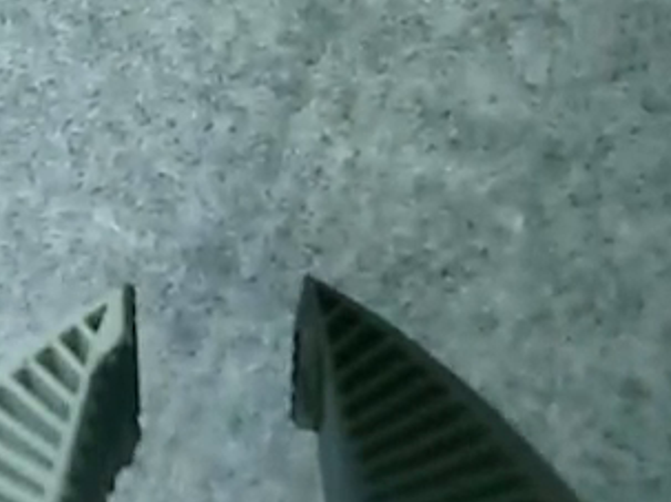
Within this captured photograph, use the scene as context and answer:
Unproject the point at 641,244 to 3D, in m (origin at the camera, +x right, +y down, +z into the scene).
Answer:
(0.046, -0.001, 0.159)

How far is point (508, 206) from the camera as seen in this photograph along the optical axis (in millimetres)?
158

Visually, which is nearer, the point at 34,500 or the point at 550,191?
the point at 34,500

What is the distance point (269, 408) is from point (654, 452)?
5.8cm

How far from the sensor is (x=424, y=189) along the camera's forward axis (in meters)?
0.156

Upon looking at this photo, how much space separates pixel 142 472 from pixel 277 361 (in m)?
0.027

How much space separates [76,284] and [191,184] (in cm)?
2.4

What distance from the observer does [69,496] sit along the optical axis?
9.3 centimetres

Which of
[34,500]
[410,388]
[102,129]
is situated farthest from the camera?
[102,129]

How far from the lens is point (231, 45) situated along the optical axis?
0.153m

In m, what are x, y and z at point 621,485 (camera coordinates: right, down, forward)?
(0.042, 0.035, 0.161)

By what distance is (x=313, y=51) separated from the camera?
0.154 m

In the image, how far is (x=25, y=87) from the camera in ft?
0.494

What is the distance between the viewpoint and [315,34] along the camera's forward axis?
0.505ft

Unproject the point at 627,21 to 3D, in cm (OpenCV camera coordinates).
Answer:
(4.5, -3.6, 15.8)

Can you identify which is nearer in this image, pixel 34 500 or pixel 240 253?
pixel 34 500

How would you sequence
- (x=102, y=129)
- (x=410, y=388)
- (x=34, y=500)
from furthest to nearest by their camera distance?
(x=102, y=129)
(x=410, y=388)
(x=34, y=500)

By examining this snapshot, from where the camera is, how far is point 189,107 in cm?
15.3

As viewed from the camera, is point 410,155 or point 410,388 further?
point 410,155

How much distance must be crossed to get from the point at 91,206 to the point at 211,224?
0.74 inches

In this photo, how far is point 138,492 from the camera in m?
0.155

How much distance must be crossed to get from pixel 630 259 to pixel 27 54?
9.8 centimetres

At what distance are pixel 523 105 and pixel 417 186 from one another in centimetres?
2.1
